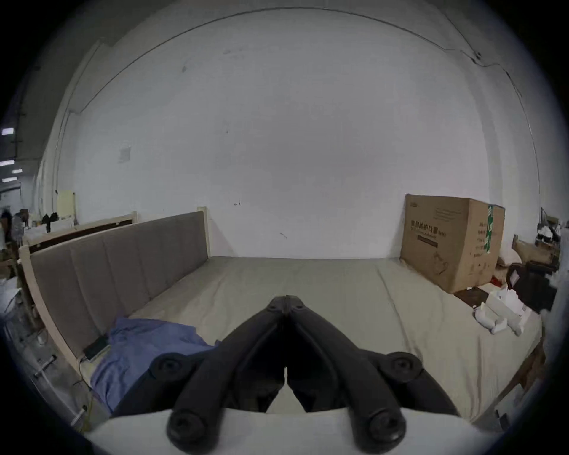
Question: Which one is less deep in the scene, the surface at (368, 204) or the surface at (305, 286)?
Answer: the surface at (305, 286)

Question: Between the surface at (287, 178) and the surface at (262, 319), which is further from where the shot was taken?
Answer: the surface at (287, 178)

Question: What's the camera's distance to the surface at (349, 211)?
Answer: about 1104 mm

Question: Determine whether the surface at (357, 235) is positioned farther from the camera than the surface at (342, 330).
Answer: yes

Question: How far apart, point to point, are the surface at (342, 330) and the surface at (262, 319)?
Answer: about 536 mm

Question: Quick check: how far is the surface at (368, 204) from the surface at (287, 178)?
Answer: about 597 mm

